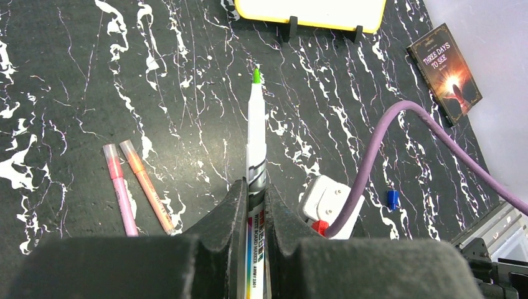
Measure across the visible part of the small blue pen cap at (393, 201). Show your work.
Real size: about 3.5 cm
Edge pixels: (393, 190), (393, 210)
Size in the image = 210 - 190 = 20 px
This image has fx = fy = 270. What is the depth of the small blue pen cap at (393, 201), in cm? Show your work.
Distance = focal length * real size / size in the image = 270 * 3.5 / 20 = 47.2 cm
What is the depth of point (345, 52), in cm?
50.4
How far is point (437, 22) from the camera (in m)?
0.666
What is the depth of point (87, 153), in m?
0.296
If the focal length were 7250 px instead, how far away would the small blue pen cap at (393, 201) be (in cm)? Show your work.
Distance = focal length * real size / size in the image = 7250 * 3.5 / 20 = 1268.8 cm
